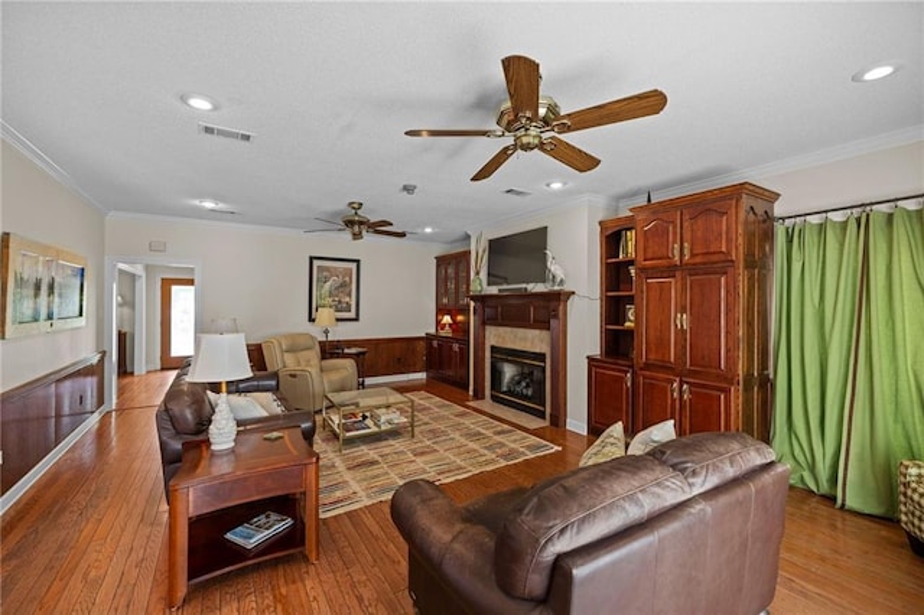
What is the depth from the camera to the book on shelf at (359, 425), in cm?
409.4
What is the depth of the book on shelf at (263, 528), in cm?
226.6
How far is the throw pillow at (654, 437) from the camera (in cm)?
187.3
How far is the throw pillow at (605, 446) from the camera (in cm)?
200.4
